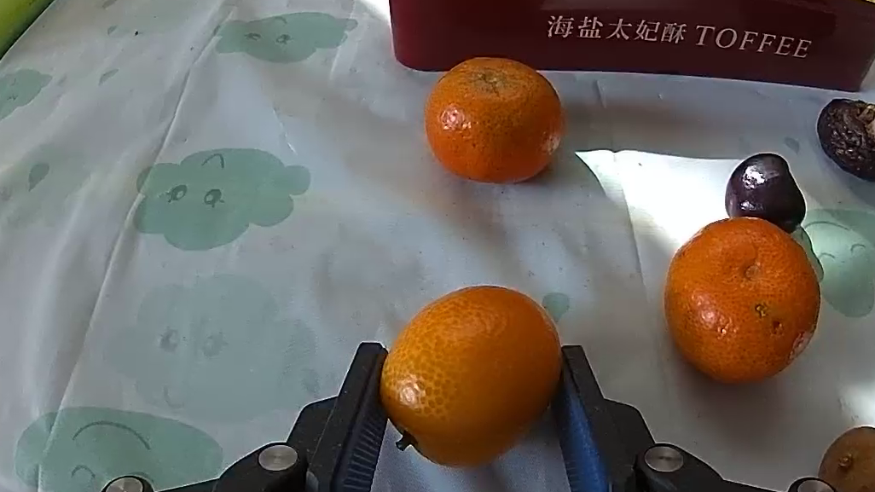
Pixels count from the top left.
**Question:** is the small orange at <470, 375> thinner than 1 in across
A. No
B. Yes
**Answer:** A

**Question:** Which is farther out, the table at <38, 241> or the small orange at <470, 375>?
A. the table
B. the small orange
**Answer:** A

